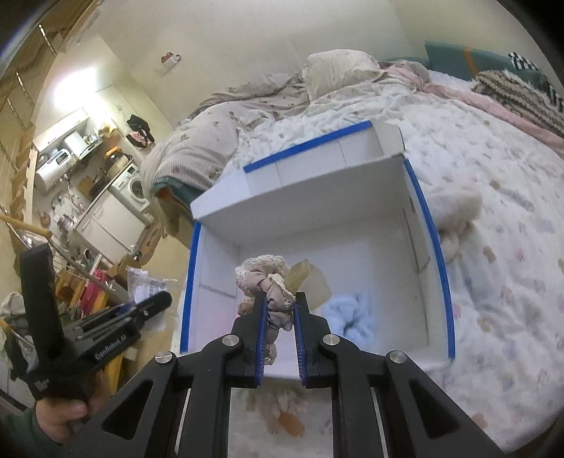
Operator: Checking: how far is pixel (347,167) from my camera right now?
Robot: 24.6 centimetres
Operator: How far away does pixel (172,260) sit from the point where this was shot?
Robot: 167.8 centimetres
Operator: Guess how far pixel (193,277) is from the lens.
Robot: 32.2 centimetres
